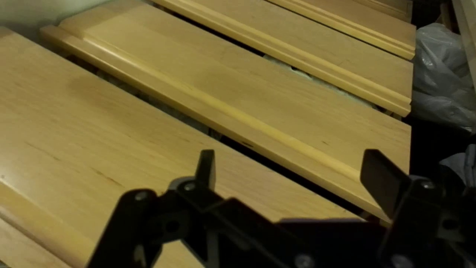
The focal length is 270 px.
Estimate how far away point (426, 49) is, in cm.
80.9
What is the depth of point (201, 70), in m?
0.453
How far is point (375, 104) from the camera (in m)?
0.510
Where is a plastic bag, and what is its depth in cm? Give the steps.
Pixel: (443, 98)
Edges: (443, 25), (443, 124)
Span in the image = 124 − 25 = 99 px
True span ≈ 29.5 cm
Distance = focal length × true span ÷ span in the image = 270 × 29.5 ÷ 99 = 80.5 cm
